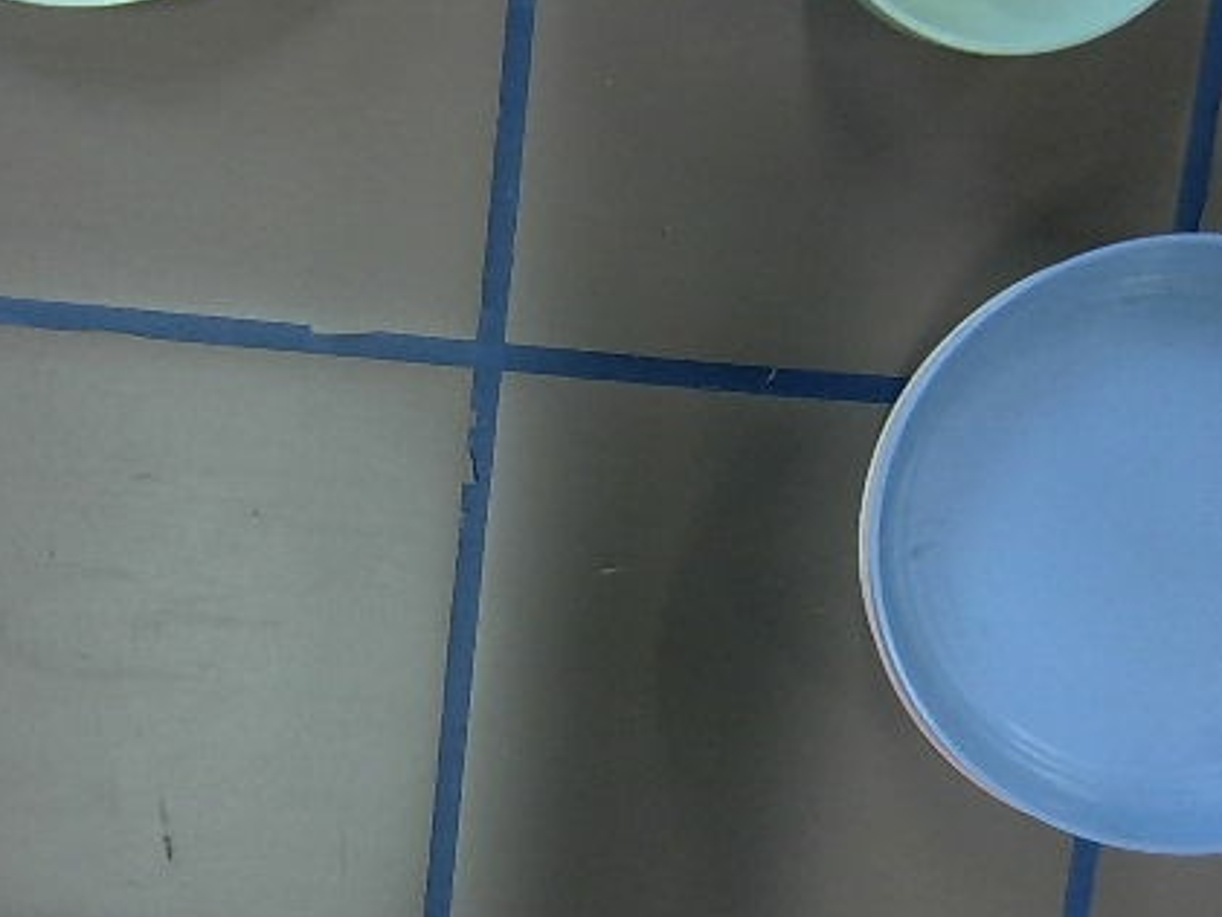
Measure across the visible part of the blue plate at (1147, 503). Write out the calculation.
Actual size: about 20.9 cm
Edges: (1145, 239), (1145, 848)
Apparent size = 848 - 239 = 609 px
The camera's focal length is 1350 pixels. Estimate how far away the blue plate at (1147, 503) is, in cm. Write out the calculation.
Distance from the camera = focal length * actual size / apparent size = 1350 * 20.9 / 609 = 46.3 cm
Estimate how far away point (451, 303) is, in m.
0.484
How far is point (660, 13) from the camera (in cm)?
47.1
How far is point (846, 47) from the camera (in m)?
0.473
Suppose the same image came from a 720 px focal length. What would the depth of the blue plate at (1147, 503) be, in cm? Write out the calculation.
Distance from the camera = focal length * actual size / apparent size = 720 * 20.9 / 609 = 24.7 cm
